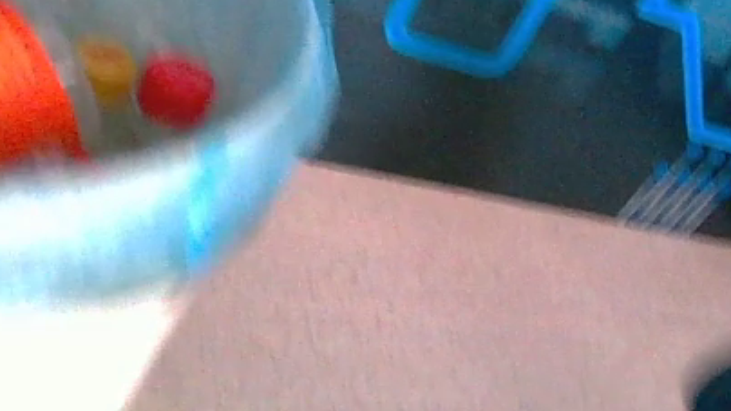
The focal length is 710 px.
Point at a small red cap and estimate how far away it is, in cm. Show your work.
Pixel: (172, 86)
Endpoints: (139, 78), (212, 105)
Size in pixels = sqrt((212 - 139)^2 + (105 - 78)^2) = 78 px
True size ≈ 3.1 cm
Distance = focal length * true size / size in pixels = 710 * 3.1 / 78 = 28.2 cm
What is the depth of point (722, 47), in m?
0.695
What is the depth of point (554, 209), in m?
0.816
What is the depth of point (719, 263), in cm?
90.3
